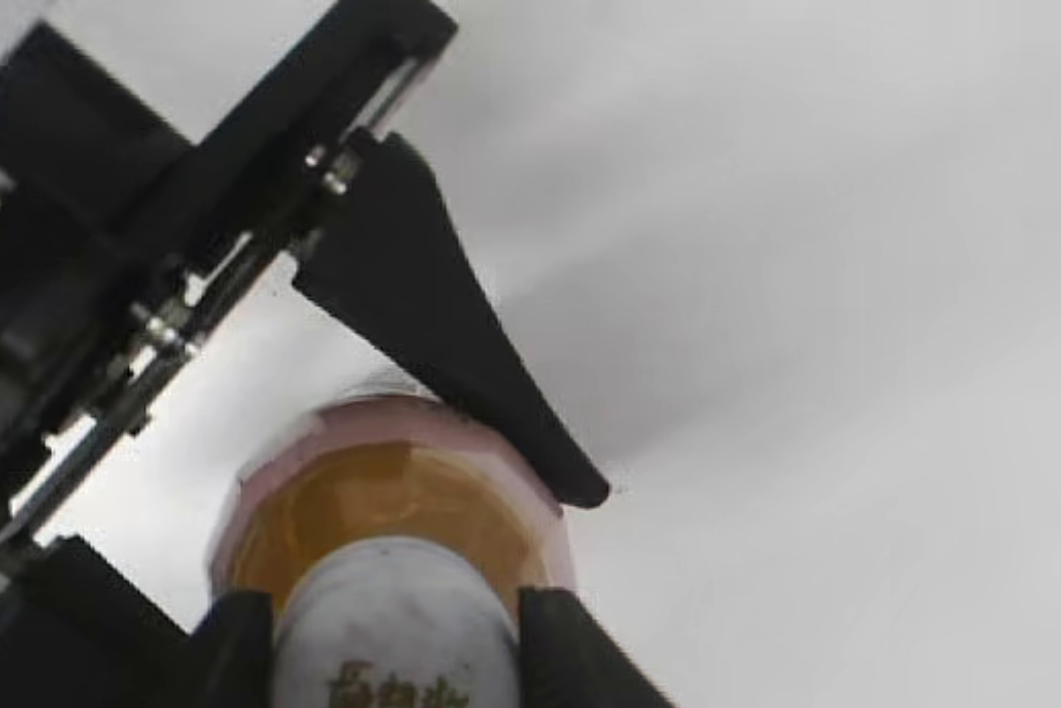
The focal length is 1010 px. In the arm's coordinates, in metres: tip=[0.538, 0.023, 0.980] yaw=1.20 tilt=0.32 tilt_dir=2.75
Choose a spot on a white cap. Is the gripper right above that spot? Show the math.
White cap: at (393, 704)
Going straight down, the gripper lands at: (398, 668)
Gap right in the image ≈ -0.001 m
Gap up in the image ≈ 0.001 m
Image right, in the arm's axes = (cos(yaw), sin(yaw)) = (cos(1.20), sin(1.20)) = (0.362, 0.932)
Image up, in the arm's axes = (-sin(yaw), cos(yaw)) = (-0.932, 0.362)
Move = gap right × image right + gap up × image up = -0.001 × (0.362, 0.932) + 0.001 × (-0.932, 0.362) = (-0.001, -0.001) m
New position = tip + move = (0.538, 0.023) + (-0.001, -0.001) = (0.537, 0.022) m
Distance to move = √((-0.001)² + (-0.001)²) = 0.001 m
Lined up (within 0.02 m)? 0.001 < 0.02, so yes
